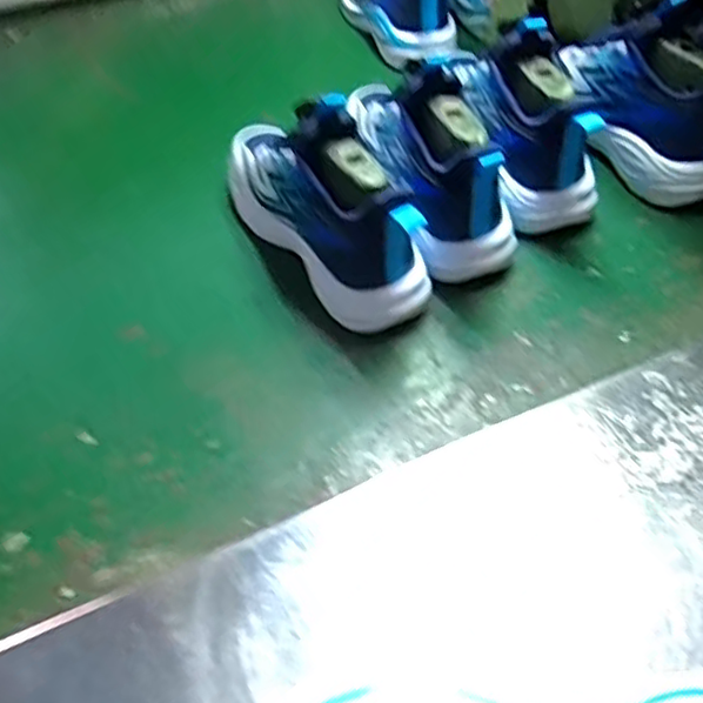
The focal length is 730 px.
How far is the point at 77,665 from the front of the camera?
0.343m

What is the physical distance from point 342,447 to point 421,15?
0.478 meters

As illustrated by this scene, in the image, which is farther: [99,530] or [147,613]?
[99,530]

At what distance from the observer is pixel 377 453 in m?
0.454

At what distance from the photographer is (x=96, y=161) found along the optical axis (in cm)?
66.3

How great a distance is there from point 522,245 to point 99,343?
1.078ft

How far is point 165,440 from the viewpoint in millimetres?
466

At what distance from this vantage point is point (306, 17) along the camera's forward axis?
848mm

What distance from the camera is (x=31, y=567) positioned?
1.343ft

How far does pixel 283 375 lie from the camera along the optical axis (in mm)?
500

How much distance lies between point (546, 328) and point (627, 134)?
0.649 ft

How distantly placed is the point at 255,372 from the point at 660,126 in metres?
0.367

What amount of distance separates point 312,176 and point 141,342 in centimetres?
16.9

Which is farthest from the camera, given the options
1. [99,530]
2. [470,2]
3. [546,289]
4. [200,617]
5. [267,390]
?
[470,2]

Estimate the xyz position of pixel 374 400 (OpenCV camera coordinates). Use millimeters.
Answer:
(15, 32, 484)

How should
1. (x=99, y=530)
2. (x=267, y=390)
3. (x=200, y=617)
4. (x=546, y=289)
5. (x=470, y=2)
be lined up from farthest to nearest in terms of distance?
(x=470, y=2)
(x=546, y=289)
(x=267, y=390)
(x=99, y=530)
(x=200, y=617)

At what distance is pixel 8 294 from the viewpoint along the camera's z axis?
1.824 feet

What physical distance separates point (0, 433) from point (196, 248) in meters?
0.207

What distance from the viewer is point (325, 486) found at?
0.441m

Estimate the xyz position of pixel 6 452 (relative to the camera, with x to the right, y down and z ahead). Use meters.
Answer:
(-0.220, 0.064, 0.464)

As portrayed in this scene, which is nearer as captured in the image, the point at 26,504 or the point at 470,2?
the point at 26,504

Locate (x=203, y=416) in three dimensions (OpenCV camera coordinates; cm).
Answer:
(-9.7, 4.3, 47.8)

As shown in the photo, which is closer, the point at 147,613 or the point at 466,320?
the point at 147,613
